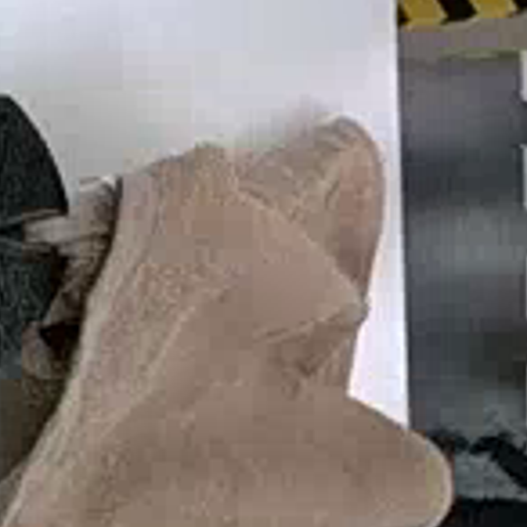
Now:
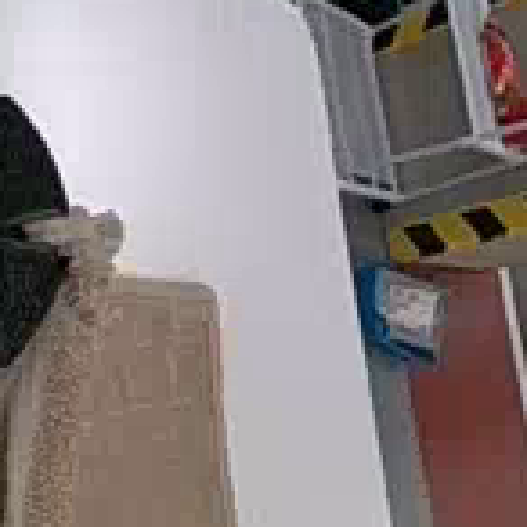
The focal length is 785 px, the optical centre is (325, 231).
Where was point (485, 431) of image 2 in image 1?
hidden
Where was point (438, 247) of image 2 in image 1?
hidden
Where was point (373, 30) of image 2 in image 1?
out of view
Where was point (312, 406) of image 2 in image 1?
[371, 93]
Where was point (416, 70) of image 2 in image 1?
out of view
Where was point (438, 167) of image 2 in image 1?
out of view
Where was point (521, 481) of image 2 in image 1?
hidden
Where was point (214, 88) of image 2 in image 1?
out of view
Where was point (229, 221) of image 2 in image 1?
out of view
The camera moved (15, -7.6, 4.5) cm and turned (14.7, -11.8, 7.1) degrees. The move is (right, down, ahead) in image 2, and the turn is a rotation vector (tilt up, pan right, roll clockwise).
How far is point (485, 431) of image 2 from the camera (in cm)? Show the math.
In image 1: hidden, so can't triangulate
Estimated depth ≈ 261.0 cm
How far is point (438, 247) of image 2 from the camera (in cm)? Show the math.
In image 1: hidden, so can't triangulate
Estimated depth ≈ 225.9 cm
